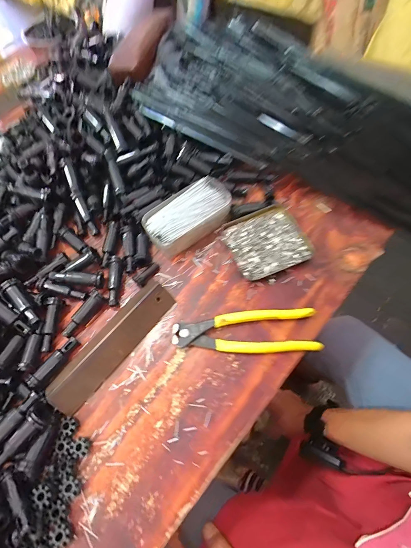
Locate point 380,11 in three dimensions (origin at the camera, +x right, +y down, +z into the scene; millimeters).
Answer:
(560, -838, 962)

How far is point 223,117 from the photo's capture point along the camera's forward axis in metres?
0.46

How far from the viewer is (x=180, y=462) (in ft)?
1.01

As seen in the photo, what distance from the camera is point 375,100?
43.8cm

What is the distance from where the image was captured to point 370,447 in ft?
1.40

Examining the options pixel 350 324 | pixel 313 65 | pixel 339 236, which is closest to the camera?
pixel 339 236

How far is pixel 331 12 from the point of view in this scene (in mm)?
1107

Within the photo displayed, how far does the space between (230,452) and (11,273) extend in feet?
1.14

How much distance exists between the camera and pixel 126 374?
35.3 cm

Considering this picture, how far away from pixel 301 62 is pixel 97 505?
2.017ft

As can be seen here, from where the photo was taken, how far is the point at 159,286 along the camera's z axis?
0.38 meters

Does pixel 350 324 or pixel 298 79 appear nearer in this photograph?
pixel 298 79

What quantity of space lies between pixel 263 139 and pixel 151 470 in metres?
0.44

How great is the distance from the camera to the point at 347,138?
16.59 inches

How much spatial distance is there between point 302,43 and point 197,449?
1.854ft

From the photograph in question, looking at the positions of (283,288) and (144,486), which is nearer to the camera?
(144,486)

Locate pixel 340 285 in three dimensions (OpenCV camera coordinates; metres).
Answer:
(0.171, 0.014, 0.381)

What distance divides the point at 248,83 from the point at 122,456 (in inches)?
20.27

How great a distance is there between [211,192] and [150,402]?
0.28 metres

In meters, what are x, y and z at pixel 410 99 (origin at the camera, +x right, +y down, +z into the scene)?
(0.282, -0.241, 0.414)

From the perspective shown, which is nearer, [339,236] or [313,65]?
[339,236]

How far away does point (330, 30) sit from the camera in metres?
1.14

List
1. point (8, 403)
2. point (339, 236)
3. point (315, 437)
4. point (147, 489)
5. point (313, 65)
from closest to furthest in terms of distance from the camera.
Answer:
point (147, 489), point (8, 403), point (339, 236), point (313, 65), point (315, 437)
